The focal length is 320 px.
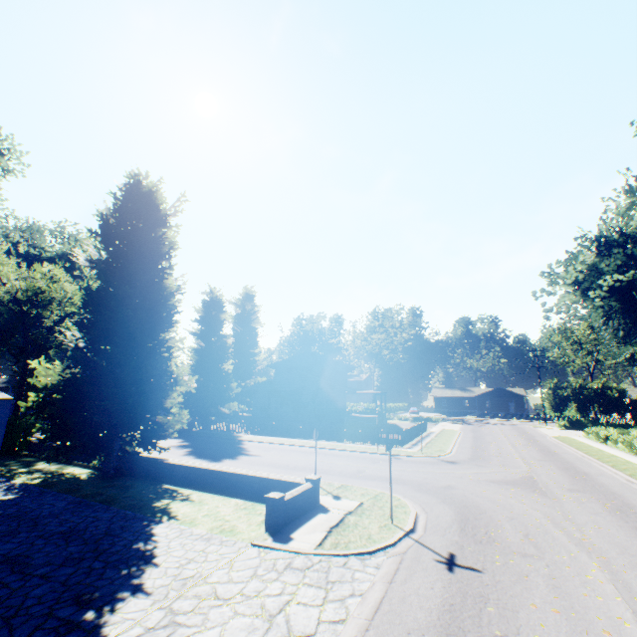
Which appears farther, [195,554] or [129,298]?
[129,298]

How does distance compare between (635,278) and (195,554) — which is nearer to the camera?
(195,554)

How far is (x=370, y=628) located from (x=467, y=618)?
6.01 feet

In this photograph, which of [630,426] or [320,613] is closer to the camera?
[320,613]

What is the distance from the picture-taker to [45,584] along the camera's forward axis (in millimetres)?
6535

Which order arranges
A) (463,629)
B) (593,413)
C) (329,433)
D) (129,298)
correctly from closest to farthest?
(463,629), (129,298), (329,433), (593,413)

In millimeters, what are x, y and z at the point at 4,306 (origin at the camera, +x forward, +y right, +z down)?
(25750, -25388, -1006)

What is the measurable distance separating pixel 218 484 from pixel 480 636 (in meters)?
10.6

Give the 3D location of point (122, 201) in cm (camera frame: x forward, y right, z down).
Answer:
(1672, -1027, -614)

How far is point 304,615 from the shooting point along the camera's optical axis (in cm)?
571

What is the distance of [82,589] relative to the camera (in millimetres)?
6398

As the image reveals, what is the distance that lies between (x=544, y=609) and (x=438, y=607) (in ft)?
6.66

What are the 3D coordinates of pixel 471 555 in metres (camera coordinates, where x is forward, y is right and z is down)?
(8.06, 3.87, 6.01)

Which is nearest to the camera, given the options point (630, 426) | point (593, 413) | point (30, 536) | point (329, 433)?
point (30, 536)

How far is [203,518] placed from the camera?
33.5 feet

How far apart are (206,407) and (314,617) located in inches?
1133

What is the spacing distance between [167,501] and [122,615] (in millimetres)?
6532

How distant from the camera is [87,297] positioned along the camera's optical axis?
15.4 metres

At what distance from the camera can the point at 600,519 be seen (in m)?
10.8

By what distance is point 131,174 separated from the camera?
17453mm

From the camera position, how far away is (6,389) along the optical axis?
7512 cm

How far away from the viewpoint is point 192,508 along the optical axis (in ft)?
36.3

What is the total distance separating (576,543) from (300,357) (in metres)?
38.8
